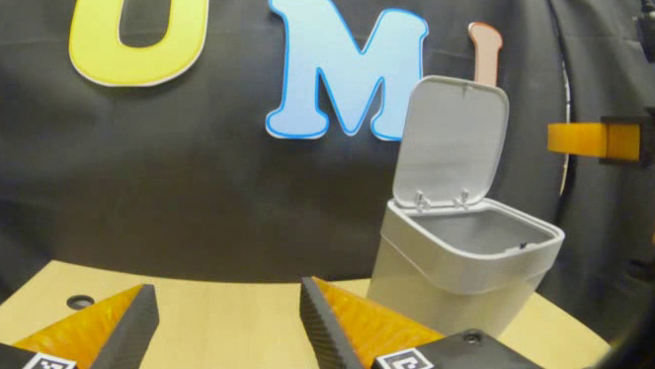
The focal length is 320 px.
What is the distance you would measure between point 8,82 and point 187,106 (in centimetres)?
45.9

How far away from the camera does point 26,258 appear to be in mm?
512

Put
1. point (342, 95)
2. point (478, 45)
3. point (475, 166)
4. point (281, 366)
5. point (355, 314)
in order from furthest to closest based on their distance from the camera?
point (478, 45) → point (342, 95) → point (475, 166) → point (281, 366) → point (355, 314)

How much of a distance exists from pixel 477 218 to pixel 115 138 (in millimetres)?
752

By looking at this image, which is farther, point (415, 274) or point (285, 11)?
point (285, 11)

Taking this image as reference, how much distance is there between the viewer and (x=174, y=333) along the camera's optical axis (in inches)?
18.69

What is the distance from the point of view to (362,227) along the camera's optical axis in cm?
76.1

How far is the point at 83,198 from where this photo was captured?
53.3 centimetres

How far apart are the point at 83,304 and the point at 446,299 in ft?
2.09

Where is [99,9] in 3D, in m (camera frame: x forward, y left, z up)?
(0.442, 0.458, 0.426)

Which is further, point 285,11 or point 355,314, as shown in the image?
point 285,11

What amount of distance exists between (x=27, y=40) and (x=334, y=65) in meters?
0.72

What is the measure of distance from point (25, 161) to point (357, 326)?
0.76 m

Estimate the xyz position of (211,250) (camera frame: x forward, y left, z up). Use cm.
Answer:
(66.0, 24.8, -17.4)

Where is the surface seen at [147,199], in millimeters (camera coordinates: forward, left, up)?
(582, 370, -44)

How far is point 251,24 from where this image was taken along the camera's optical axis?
566 millimetres

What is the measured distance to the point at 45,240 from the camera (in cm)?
52.3

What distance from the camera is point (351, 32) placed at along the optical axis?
2.093 feet

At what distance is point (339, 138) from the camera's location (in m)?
0.68

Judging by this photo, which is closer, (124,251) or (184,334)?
(184,334)

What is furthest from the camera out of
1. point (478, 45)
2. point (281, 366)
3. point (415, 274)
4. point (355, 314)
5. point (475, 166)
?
point (478, 45)

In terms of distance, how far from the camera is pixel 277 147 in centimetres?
64.3

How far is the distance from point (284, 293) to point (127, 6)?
814mm
